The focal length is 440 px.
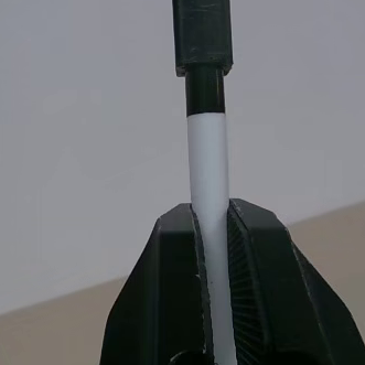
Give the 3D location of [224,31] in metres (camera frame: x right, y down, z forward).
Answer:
(0.009, -0.033, 0.095)

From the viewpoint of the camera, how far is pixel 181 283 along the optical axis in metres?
0.066

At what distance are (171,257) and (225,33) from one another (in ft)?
0.172

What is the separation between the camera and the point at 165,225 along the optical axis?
78mm

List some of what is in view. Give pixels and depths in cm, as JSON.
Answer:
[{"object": "black-capped marker", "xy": [204, 146], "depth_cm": 9.6}]

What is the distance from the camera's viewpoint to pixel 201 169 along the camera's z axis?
0.095 m

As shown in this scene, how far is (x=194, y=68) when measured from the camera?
0.315 feet

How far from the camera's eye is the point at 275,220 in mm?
80

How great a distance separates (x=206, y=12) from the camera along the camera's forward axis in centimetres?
9.4

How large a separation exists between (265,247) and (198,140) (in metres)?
0.033

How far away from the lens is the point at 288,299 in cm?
6.4

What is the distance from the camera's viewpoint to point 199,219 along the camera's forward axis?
0.301 ft

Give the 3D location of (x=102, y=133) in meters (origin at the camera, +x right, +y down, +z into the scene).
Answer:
(-0.092, -0.057, 0.499)

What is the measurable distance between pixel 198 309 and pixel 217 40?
59 millimetres
